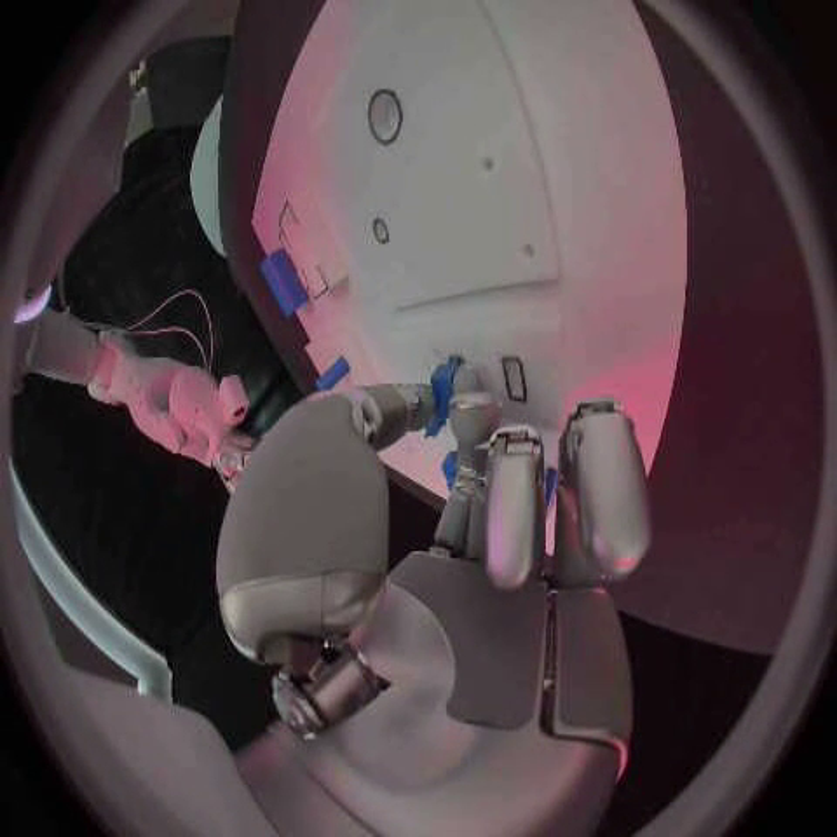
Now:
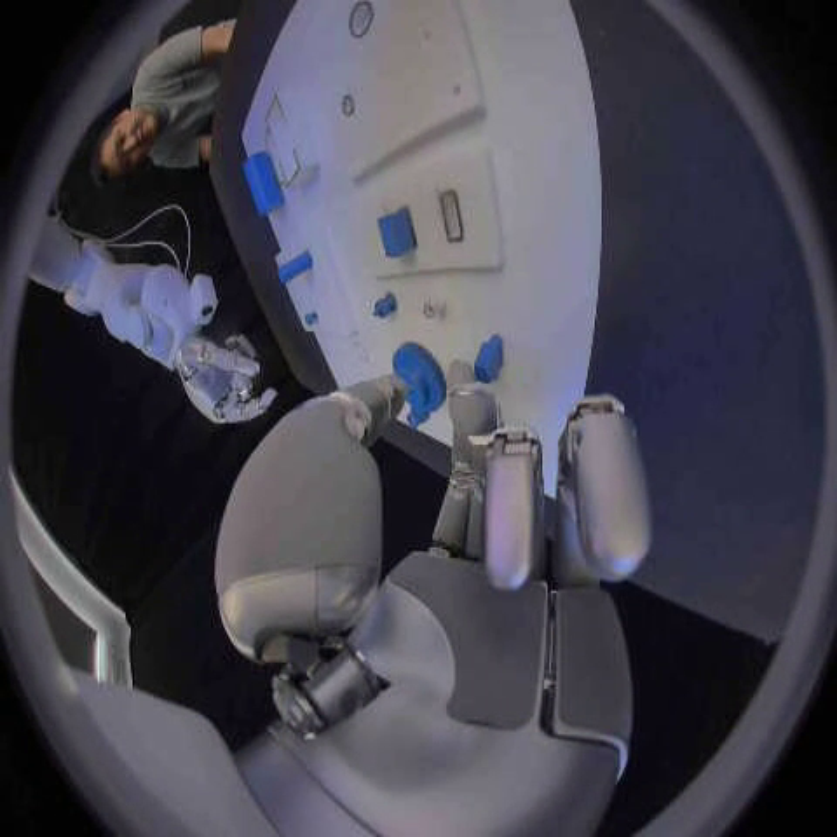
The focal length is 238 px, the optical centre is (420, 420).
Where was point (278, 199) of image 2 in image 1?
[304, 302]
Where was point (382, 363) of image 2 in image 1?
[431, 462]
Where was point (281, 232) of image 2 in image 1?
[312, 333]
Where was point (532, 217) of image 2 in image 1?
[598, 391]
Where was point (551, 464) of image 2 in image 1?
hidden
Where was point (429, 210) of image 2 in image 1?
[489, 368]
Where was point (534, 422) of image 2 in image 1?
hidden
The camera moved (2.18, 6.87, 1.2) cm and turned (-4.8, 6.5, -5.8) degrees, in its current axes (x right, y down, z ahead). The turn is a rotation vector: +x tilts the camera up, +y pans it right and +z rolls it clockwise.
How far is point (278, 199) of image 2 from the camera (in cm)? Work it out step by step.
In image 1: (304, 302)
Lens distortion: too large to triangulate
Estimated depth ~ 20.4 cm
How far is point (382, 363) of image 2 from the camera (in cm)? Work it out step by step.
In image 1: (431, 462)
Lens distortion: too large to triangulate
Estimated depth ~ 26.9 cm
